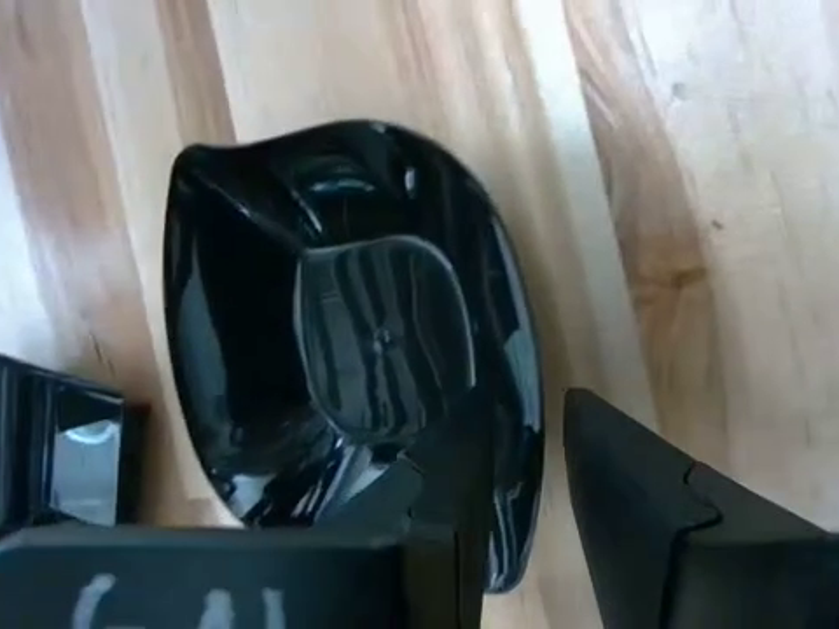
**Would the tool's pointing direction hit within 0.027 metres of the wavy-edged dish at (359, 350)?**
no

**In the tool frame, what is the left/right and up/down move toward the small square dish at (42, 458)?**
13.8 centimetres to the left, then 3.8 centimetres down

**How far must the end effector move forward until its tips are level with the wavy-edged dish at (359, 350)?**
about 2.6 centimetres

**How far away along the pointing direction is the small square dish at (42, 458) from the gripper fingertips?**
about 4.2 centimetres

